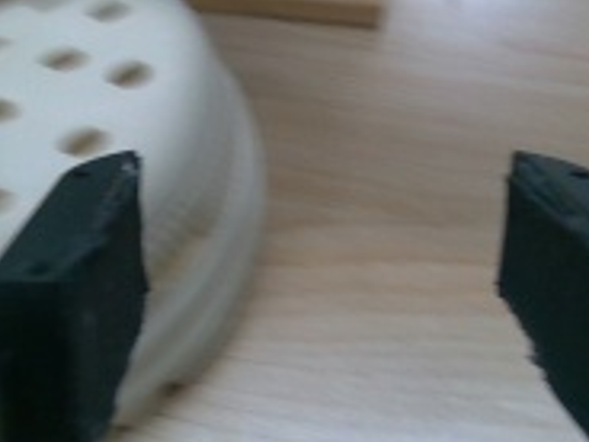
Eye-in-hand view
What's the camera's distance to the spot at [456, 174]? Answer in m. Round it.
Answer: Approximately 0.23 m.
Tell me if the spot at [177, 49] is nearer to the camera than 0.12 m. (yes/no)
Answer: No.
